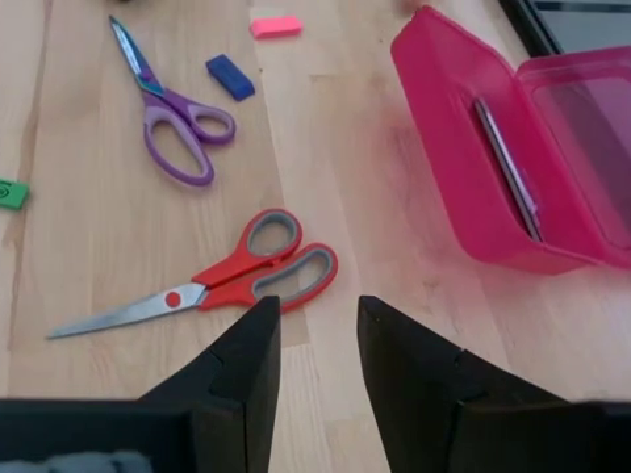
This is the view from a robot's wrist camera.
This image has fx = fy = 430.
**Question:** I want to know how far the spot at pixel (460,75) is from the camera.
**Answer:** about 41.7 cm

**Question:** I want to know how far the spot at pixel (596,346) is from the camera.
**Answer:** about 33.1 cm

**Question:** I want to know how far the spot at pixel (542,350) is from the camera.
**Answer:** about 32.1 cm

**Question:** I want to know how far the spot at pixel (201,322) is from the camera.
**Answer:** about 27.6 cm

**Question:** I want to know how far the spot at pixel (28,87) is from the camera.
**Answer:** about 33.0 cm

